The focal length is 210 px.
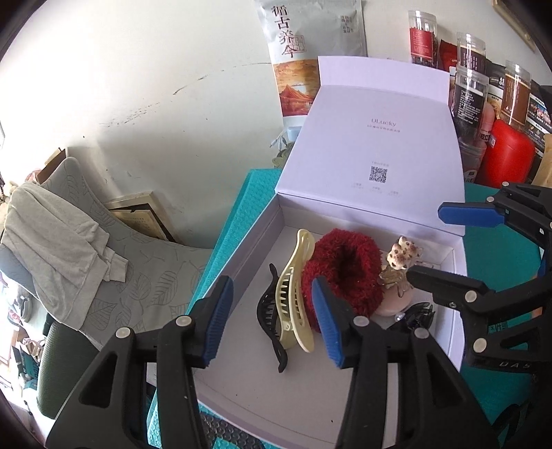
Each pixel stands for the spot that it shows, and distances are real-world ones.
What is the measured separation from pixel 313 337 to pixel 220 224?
1.964 feet

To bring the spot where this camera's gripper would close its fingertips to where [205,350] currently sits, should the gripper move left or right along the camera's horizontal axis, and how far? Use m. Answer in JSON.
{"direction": "left", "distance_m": 0.024}

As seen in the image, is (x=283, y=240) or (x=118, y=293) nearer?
(x=283, y=240)

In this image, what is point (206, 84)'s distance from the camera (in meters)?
0.37

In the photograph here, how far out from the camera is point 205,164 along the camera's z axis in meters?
0.54

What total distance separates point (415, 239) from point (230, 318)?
0.707ft

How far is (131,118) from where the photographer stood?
43.8cm

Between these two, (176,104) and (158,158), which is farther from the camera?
(158,158)

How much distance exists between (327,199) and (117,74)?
578 mm

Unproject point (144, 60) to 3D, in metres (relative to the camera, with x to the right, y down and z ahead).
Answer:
(-0.289, -0.372, 0.317)

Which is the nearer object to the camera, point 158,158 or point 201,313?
point 201,313

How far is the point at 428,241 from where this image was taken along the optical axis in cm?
18.3

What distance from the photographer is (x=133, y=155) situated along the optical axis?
0.53 metres

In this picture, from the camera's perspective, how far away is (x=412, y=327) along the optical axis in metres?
0.14

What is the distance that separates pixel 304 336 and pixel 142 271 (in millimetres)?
666

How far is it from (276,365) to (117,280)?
650mm

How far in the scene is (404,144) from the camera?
0.21m

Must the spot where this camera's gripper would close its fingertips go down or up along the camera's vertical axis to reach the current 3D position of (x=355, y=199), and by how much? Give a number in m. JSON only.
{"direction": "up", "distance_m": 0.060}

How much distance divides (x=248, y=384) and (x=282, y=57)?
18.13 inches

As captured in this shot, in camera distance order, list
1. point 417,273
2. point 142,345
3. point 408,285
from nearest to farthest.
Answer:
point 142,345 < point 417,273 < point 408,285

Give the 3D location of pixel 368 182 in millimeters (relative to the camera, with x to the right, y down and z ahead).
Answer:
(104, -44, 210)

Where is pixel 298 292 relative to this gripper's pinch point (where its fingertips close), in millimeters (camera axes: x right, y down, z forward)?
(24, 26, 53)

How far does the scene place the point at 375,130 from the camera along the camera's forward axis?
232 mm

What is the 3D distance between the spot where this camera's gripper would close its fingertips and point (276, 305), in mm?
72

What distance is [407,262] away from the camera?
0.15m

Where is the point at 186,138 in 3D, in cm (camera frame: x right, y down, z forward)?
(-21.4, -21.4, 48.3)

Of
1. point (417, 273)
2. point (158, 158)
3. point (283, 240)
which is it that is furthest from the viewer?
point (158, 158)
